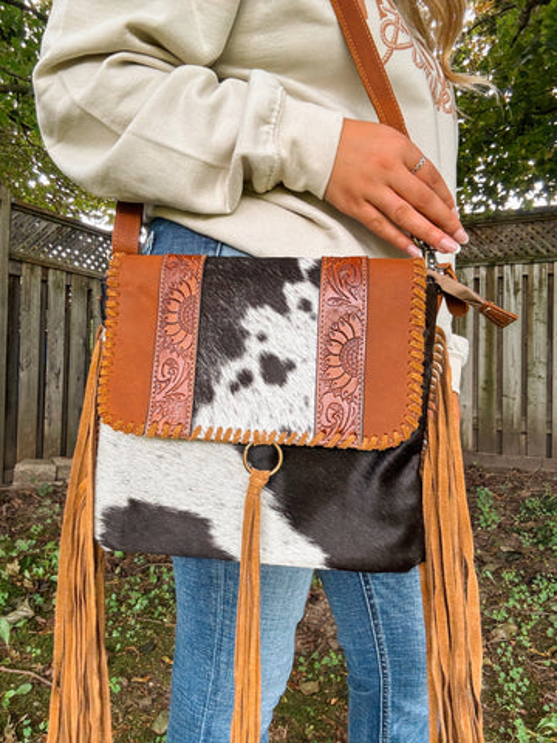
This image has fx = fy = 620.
The point at [392, 485] is at a depth of 49.2 cm.
The cowhide purse at [271, 395] is at a depth of 50.7 cm.
The tooled leather panel at [175, 345] is at a depth of 52.5 cm.
The point at [424, 358] is at a depth of 50.4 cm.
The point at [218, 349] is at a depth of 51.7 cm.
The point at [358, 438] is at a depth of 49.5 cm.
Measured in 3D, the distance from the tooled leather panel at [175, 345] to the cowhide purse at [271, 395] is 9.3 cm.
The straight-line distance between the point at [358, 438] and the point at [218, 349] is 13.7 cm.
